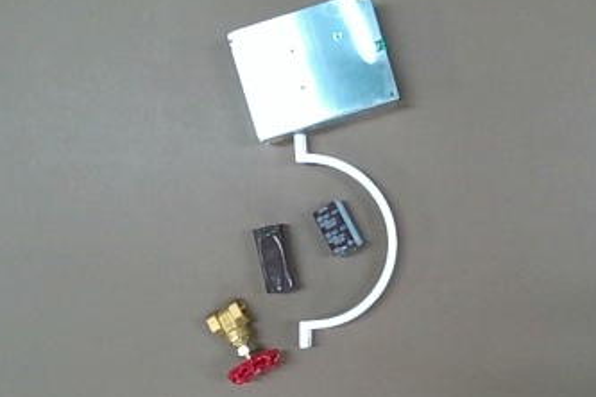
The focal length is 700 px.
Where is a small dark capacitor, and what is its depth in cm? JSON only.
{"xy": [339, 229], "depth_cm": 63.1}
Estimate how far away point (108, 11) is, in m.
0.649
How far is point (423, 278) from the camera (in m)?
0.658
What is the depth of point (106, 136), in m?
0.660
